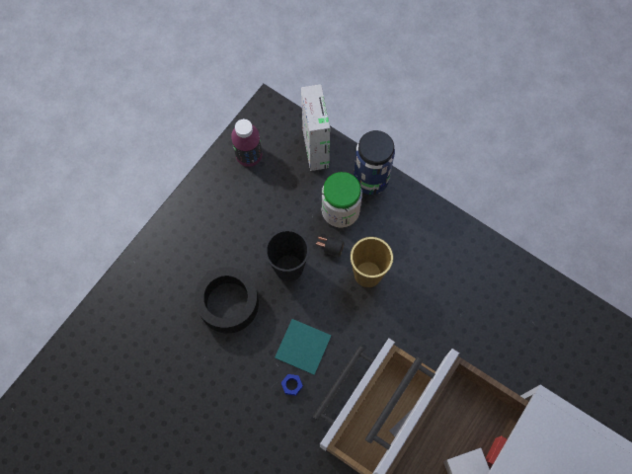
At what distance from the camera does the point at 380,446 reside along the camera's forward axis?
1.299 metres

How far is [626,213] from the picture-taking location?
221.1 cm

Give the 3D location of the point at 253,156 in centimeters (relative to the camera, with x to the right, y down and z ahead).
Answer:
(-11.6, -14.9, 144.8)

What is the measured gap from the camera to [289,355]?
1.362 meters

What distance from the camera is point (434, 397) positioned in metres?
1.106

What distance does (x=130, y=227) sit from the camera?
2.201 meters

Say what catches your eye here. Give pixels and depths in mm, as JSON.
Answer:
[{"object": "charger", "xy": [332, 246], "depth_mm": 1396}, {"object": "jar", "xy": [341, 199], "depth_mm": 1348}]

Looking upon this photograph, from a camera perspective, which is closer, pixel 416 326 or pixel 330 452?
pixel 330 452

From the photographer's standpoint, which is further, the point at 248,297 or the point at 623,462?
the point at 248,297

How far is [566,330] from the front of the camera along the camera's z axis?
137.9 cm

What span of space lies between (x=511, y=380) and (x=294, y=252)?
1.435ft

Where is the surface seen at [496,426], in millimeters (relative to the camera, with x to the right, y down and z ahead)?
(263, 276, 1145)

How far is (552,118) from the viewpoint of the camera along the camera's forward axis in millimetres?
2310

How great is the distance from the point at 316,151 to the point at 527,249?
0.989 m

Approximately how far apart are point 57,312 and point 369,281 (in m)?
1.114

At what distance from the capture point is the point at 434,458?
1130mm

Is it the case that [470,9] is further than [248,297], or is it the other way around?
[470,9]

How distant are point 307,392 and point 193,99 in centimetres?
125.0
